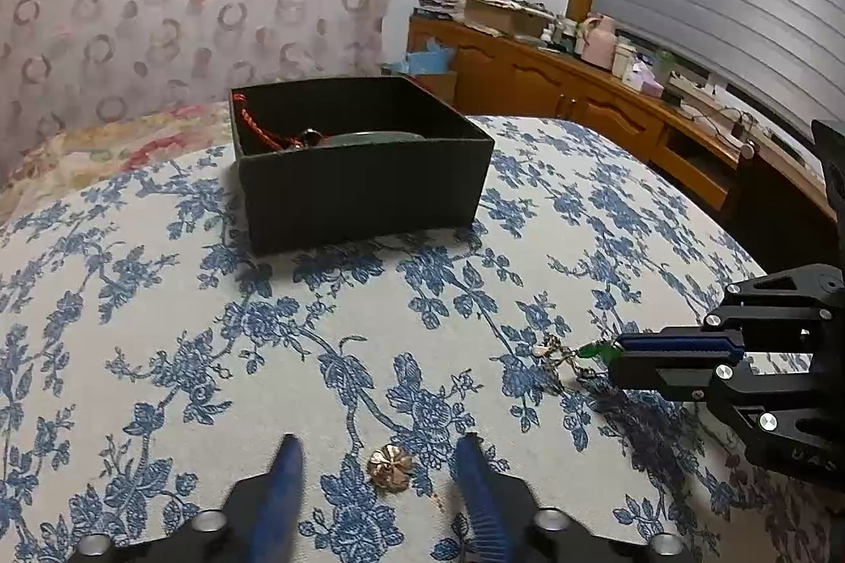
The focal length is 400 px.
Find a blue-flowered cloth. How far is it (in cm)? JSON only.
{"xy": [120, 304], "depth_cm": 16.8}
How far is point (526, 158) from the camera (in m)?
0.304
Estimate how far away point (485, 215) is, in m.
0.235
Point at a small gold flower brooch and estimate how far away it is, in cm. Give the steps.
Pixel: (390, 469)
Opposite edges: (367, 462), (413, 474)
Size in pixels = √((413 − 367)² + (474 − 462)²) = 48 px
Physical size ≈ 1.6 cm
Depth = focal length × physical size ÷ size in pixels = 400 × 1.6 ÷ 48 = 13.3 cm
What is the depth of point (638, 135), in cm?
100.1
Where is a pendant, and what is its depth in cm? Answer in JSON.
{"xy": [596, 349], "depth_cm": 15.0}
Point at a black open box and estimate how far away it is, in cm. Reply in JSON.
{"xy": [362, 192], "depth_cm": 18.4}
